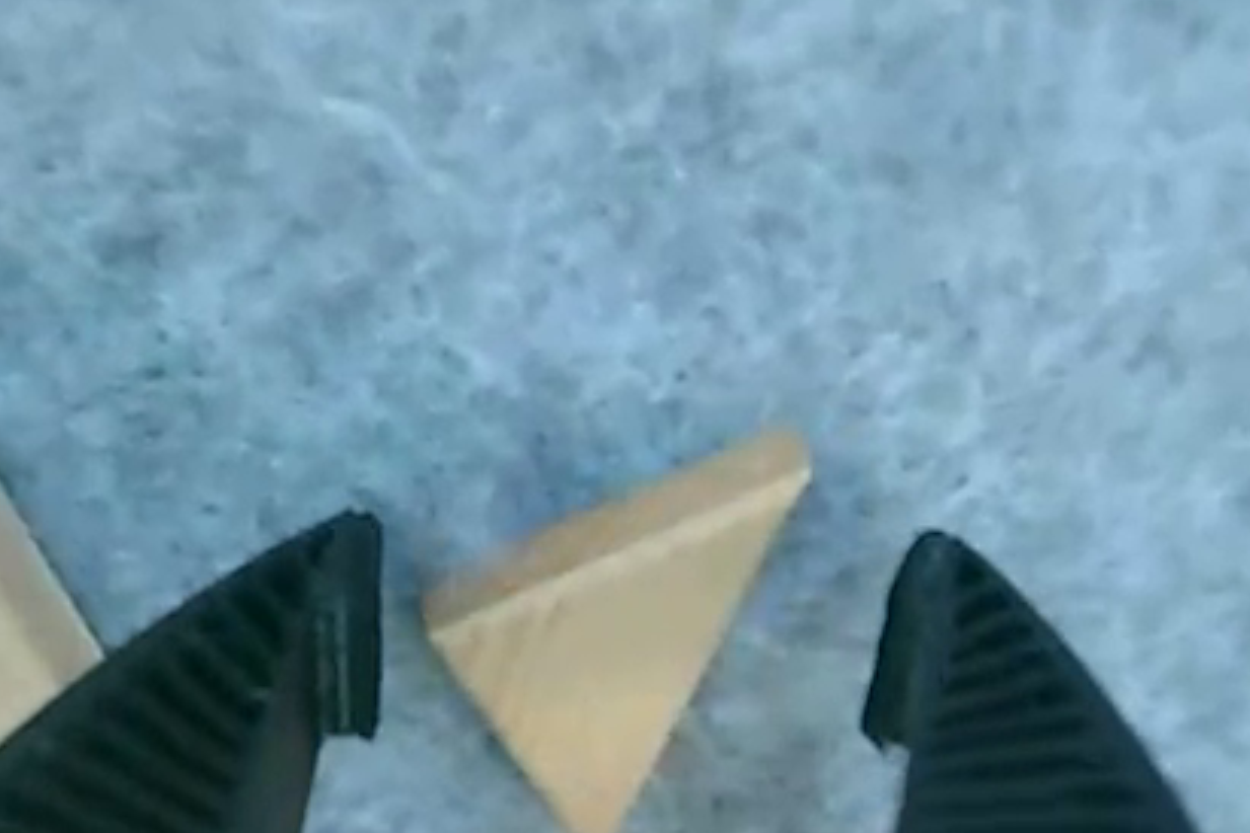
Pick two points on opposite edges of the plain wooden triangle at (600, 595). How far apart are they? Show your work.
Physical size ≈ 2.0 cm
Opposite edges: (512, 548), (713, 656)
Size in pixels = √((713 − 512)² + (656 − 548)²) = 228 px
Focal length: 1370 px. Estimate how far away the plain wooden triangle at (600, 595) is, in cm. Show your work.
Depth = focal length × physical size ÷ size in pixels = 1370 × 2.0 ÷ 228 = 12.0 cm
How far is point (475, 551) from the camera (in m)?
0.124
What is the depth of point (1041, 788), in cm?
8.9
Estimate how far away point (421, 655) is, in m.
0.129
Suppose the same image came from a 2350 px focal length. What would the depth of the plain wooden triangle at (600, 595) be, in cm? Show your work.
Depth = focal length × physical size ÷ size in pixels = 2350 × 2.0 ÷ 228 = 20.6 cm
